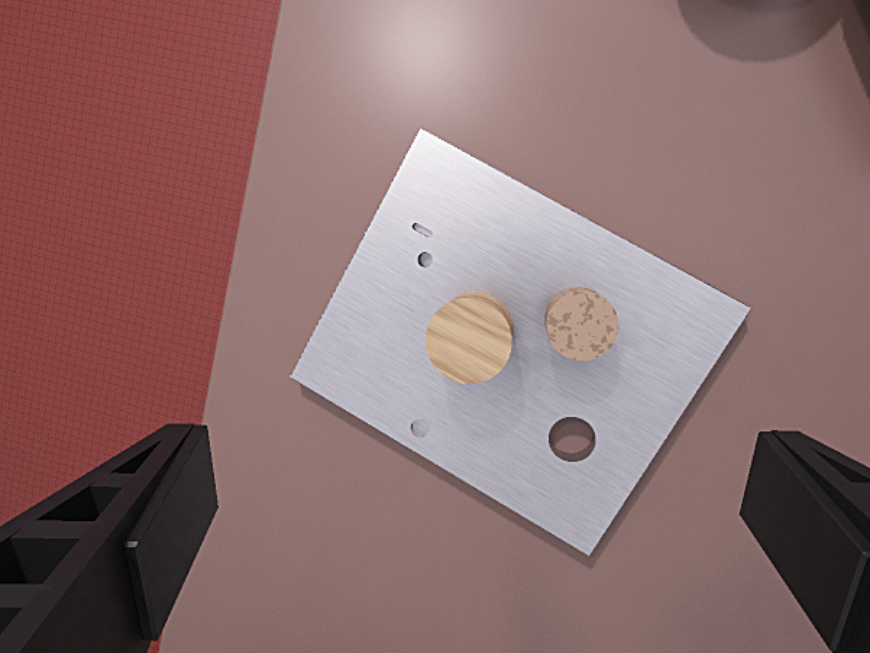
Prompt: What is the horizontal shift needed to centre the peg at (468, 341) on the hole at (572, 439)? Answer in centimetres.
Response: 8

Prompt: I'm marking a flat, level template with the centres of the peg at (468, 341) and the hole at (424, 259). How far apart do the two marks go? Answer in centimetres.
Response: 5

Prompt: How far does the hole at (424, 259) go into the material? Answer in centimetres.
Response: 1

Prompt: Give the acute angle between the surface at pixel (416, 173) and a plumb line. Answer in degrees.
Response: 90

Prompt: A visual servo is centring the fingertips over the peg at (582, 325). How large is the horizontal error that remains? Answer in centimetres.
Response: 3

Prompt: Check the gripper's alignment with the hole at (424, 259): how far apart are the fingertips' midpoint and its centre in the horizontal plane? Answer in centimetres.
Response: 6

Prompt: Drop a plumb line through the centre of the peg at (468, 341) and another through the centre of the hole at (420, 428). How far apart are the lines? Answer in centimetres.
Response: 7

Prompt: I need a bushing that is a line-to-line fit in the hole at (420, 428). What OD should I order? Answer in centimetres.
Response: 1

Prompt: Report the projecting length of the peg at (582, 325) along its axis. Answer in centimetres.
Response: 3

